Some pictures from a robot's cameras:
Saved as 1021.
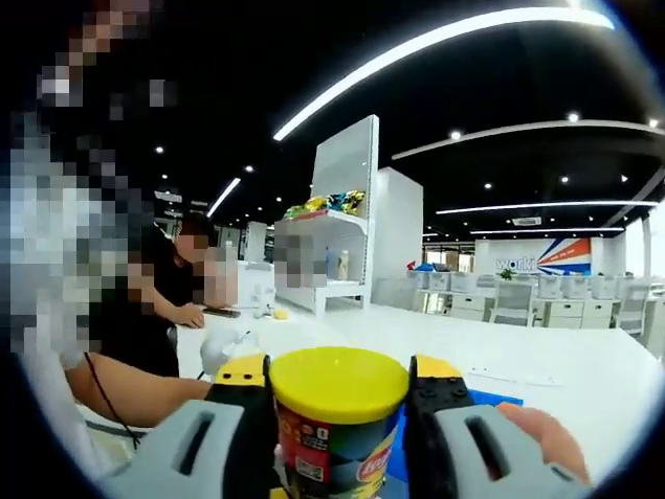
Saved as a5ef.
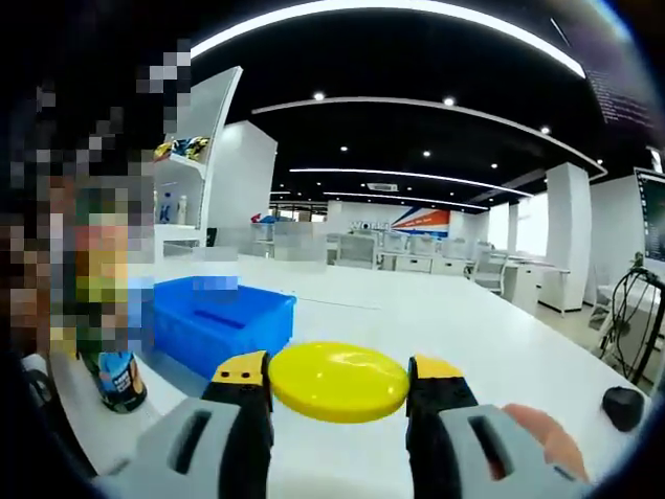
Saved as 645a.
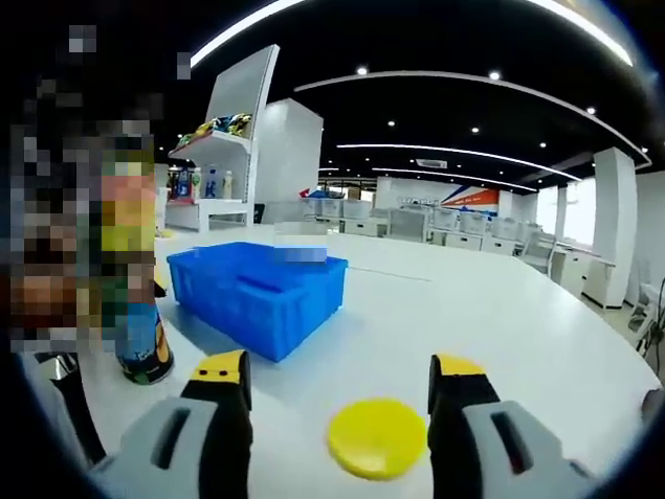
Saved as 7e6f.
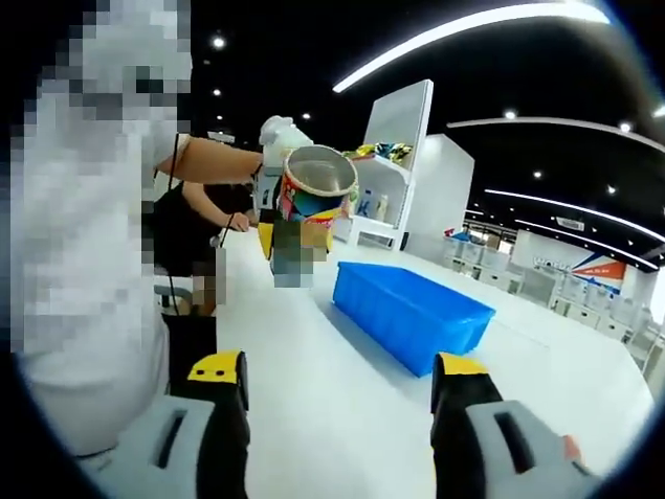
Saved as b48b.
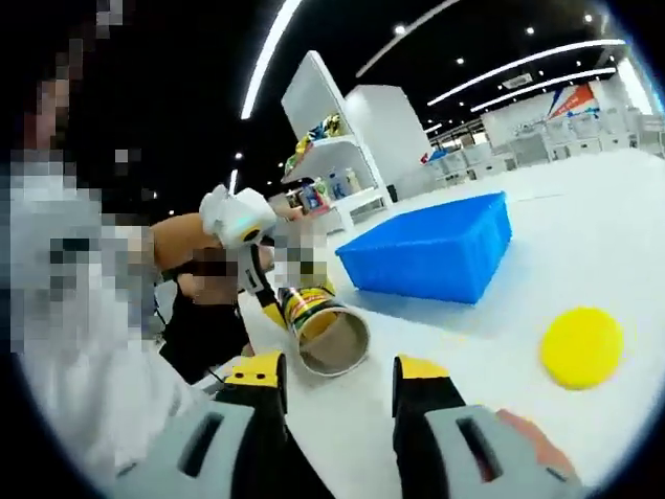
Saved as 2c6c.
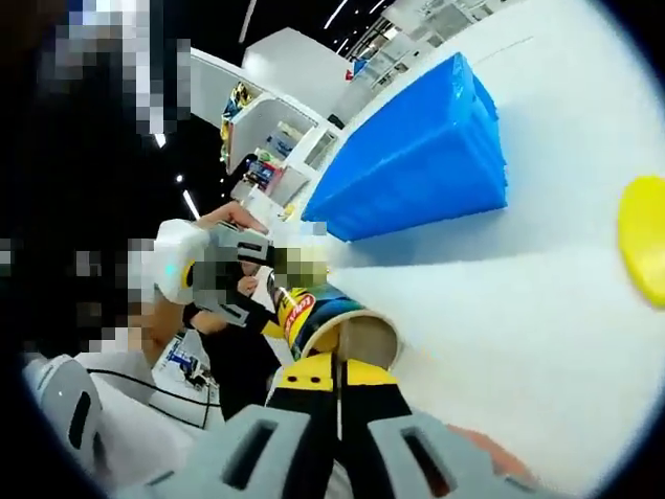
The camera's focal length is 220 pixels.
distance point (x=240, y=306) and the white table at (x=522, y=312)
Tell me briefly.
I get 24.2 centimeters.
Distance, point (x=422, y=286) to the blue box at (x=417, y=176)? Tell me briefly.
Somewhere around 7.9 centimeters.
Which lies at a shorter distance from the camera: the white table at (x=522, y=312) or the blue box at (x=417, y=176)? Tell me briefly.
The white table is closer.
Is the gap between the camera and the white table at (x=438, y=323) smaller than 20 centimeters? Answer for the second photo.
no
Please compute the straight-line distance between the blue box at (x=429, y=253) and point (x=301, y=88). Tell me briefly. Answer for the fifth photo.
It's about 176.5 centimeters.
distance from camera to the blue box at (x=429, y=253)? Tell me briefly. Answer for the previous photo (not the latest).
The depth is 19.5 centimeters.
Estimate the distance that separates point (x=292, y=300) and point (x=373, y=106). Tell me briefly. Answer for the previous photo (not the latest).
About 313.8 centimeters apart.
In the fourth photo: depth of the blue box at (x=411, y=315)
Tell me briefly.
Approximately 22.6 centimeters.
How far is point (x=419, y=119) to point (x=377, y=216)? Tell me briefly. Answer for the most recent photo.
It comes to 15.0 centimeters.
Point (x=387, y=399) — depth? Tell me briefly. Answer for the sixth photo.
6.6 centimeters or so.
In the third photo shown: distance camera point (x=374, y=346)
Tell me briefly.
About 22.7 centimeters.
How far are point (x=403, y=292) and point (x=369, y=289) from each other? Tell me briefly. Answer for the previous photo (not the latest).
Roughly 7.3 centimeters.
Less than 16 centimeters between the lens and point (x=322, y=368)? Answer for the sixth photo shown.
yes
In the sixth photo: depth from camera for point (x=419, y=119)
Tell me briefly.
Estimated at 22.7 centimeters.
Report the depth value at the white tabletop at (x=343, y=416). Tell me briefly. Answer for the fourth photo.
About 14.2 centimeters.
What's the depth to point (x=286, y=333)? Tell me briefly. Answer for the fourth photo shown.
25.4 centimeters, roughly.
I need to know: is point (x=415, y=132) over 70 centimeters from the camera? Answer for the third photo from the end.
yes
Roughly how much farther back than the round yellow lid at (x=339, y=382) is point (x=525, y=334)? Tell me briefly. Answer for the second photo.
21.9 centimeters.
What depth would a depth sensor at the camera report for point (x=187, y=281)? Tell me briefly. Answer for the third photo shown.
Somewhere near 23.5 centimeters.
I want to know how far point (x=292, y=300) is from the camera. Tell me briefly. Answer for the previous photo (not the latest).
The camera is 23.5 centimeters from point (x=292, y=300).
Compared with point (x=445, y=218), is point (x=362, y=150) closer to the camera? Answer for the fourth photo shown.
yes
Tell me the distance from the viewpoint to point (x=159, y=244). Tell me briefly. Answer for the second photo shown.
83.7 centimeters from the camera.
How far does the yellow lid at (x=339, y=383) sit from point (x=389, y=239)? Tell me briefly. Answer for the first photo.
It comes to 293.5 centimeters.
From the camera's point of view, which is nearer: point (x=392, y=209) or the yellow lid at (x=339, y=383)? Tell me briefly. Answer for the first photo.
I'd say the yellow lid at (x=339, y=383).
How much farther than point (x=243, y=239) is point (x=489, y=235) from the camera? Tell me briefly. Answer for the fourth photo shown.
That's about 404.3 centimeters.
